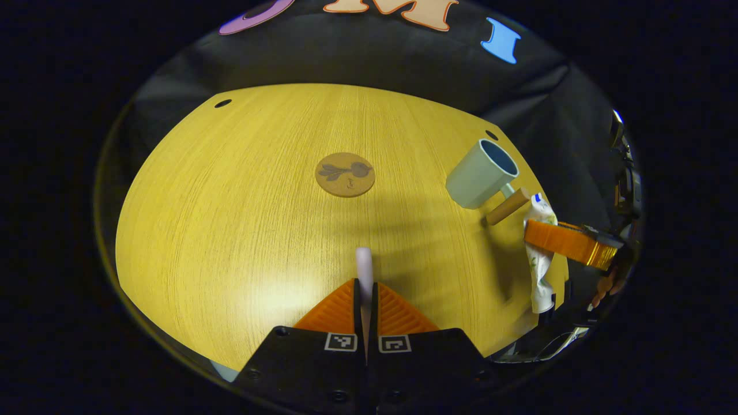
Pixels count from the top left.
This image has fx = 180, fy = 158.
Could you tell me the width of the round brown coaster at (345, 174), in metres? 0.082 metres
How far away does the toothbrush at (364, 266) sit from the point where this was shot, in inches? 5.5 inches
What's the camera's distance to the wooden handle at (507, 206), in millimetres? 183 millimetres
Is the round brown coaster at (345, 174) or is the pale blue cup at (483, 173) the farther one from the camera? The round brown coaster
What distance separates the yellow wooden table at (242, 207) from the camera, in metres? 0.192 metres
